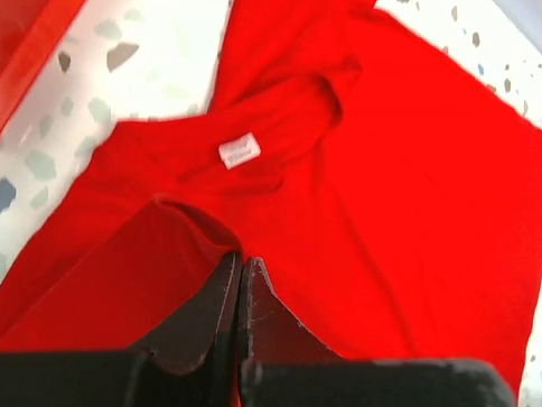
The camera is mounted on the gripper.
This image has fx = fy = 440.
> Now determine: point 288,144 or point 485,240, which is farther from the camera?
point 485,240
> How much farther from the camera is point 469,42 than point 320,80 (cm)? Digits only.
11.1
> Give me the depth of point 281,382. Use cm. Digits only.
3.2
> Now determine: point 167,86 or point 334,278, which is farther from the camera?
point 334,278
